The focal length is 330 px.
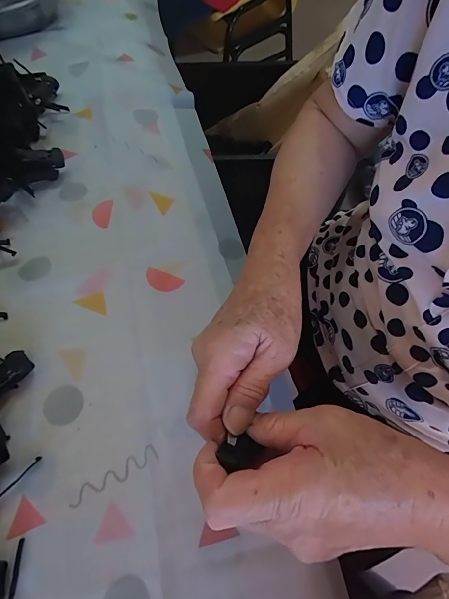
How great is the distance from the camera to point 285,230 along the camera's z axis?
0.25 metres

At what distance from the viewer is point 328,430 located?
7.26 inches

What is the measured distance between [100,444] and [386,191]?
1.013ft

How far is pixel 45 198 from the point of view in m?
0.37

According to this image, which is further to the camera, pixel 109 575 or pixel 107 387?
pixel 107 387

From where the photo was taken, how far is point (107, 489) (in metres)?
0.26

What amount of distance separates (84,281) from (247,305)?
7.48 inches

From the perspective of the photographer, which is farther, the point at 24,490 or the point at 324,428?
the point at 24,490

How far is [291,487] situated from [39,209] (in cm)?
37.5

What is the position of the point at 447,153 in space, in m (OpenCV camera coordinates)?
(0.148, -0.097, 0.219)

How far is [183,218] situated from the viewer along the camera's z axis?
1.177 ft

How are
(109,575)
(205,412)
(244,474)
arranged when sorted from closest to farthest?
(244,474)
(205,412)
(109,575)

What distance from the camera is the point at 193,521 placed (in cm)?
24.4

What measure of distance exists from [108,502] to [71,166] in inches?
14.45

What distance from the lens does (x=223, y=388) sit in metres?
0.20

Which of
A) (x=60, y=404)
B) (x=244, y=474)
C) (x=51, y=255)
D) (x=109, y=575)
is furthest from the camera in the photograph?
(x=51, y=255)

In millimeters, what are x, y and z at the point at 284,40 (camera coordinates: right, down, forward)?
(195, -856, 1046)

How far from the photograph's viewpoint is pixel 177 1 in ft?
2.34

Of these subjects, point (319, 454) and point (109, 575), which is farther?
point (109, 575)

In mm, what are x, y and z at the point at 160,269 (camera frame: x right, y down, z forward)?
(-66, -31, 330)

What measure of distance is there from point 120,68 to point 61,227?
28.7cm

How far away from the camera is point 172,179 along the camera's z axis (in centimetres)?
37.9

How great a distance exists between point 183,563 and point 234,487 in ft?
0.40
